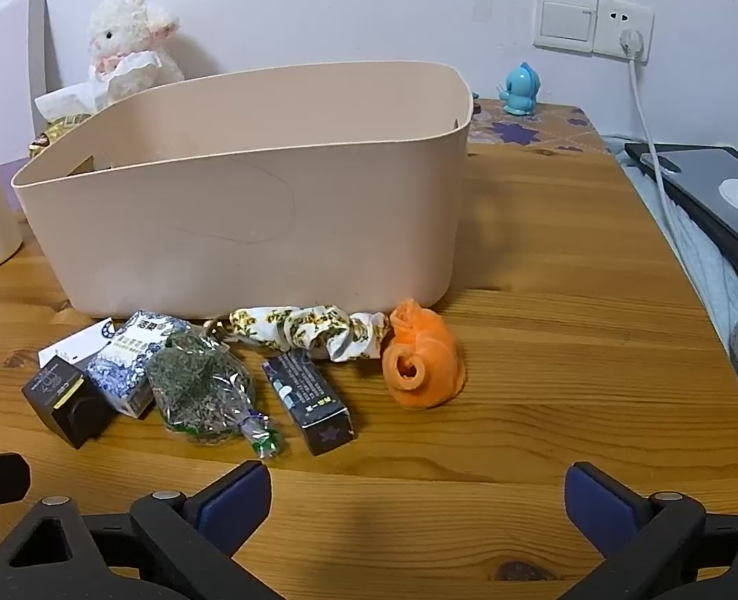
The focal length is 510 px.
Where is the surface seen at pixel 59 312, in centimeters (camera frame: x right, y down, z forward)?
(-24.7, 0.4, 35.1)

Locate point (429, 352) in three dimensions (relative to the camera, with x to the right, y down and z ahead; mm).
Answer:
(29, 25, 245)

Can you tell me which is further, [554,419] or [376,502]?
[554,419]

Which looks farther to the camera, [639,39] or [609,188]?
[639,39]

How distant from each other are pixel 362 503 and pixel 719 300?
0.441m

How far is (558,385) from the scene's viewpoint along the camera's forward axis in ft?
0.846

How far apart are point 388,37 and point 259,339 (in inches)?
22.51

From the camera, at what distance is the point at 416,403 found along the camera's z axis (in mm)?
247

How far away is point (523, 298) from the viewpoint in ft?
1.047

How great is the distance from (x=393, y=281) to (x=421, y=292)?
0.76 inches

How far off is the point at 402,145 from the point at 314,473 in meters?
0.156

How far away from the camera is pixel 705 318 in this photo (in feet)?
0.958

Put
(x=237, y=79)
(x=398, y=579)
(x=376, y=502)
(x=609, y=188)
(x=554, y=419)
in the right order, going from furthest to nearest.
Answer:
(x=609, y=188) > (x=237, y=79) > (x=554, y=419) > (x=376, y=502) > (x=398, y=579)

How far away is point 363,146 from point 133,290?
174 millimetres

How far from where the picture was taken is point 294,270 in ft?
0.914

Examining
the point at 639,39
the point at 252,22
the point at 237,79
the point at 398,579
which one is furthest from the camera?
the point at 252,22

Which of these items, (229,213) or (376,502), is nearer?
(376,502)

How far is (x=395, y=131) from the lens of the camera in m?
0.411

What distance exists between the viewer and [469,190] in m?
0.446

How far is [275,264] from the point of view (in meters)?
0.275

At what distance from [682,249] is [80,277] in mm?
561

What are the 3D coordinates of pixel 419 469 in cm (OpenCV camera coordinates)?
(2.3, 7.8, 22.5)

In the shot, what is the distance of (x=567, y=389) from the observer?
0.255m
